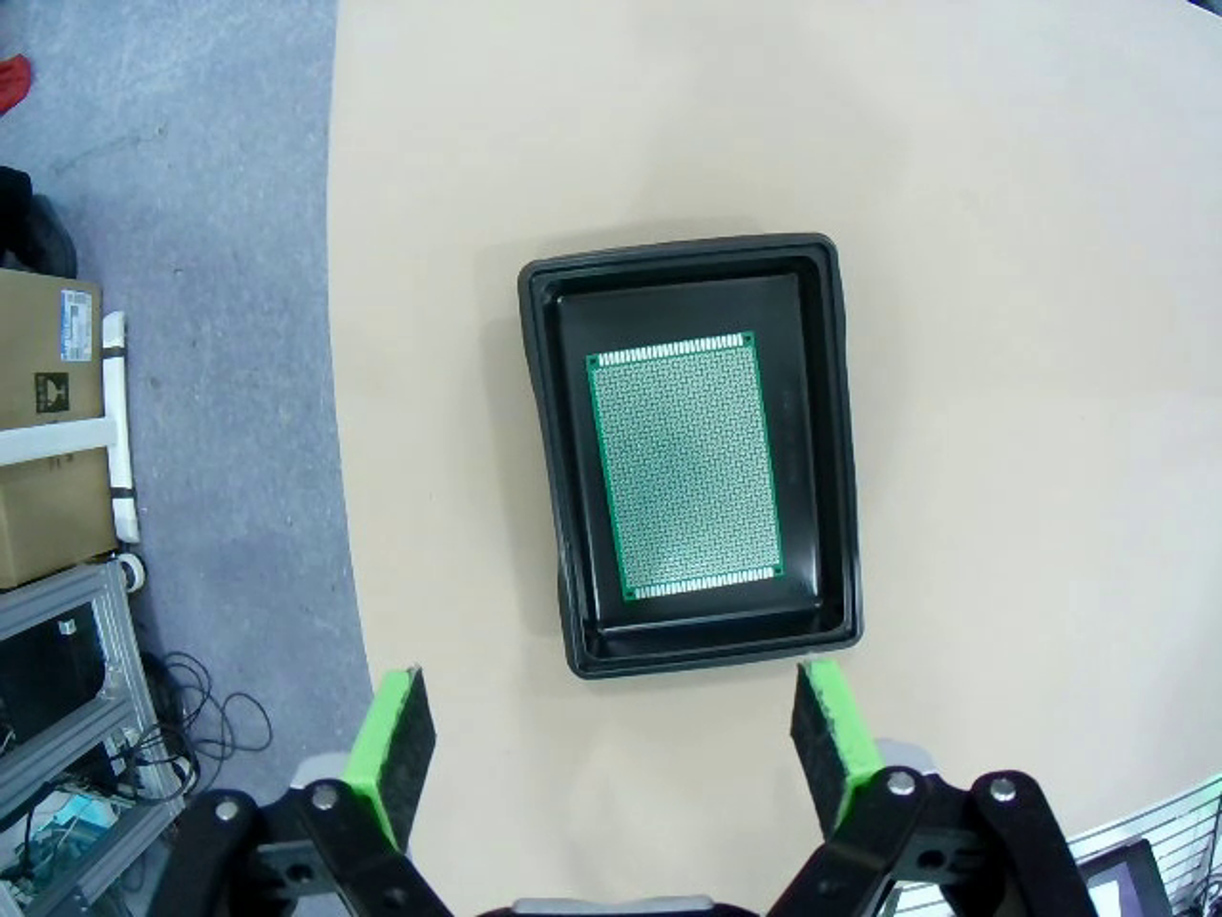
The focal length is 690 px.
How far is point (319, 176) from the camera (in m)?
1.127
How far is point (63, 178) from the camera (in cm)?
111.1
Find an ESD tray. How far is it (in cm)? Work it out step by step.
Pixel: (562, 476)
Edge pixels: (674, 244), (722, 663)
Apparent size = √((722 − 674)² + (663 − 244)²) = 422 px
Physical size ≈ 19.1 cm
Distance = focal length × physical size ÷ apparent size = 690 × 19.1 ÷ 422 = 31.2 cm
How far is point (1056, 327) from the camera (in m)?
0.313
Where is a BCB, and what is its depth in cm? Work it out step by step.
Pixel: (684, 469)
Edge pixels: (669, 342), (706, 590)
Apparent size = √((706 − 669)² + (590 − 342)²) = 251 px
Physical size ≈ 12.0 cm
Distance = focal length × physical size ÷ apparent size = 690 × 12.0 ÷ 251 = 33.0 cm
